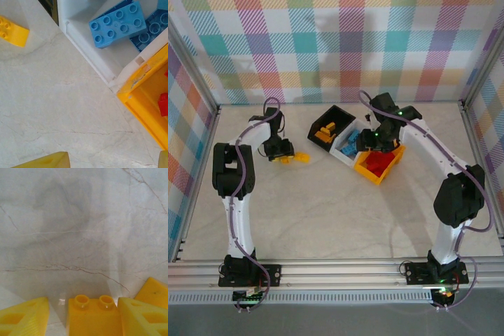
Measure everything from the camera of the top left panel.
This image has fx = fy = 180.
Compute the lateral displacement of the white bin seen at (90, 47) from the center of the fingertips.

1.1 inches to the left.

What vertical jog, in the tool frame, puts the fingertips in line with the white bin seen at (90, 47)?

1.0 inches up.

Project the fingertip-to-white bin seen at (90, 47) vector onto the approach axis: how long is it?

~6.1 inches.

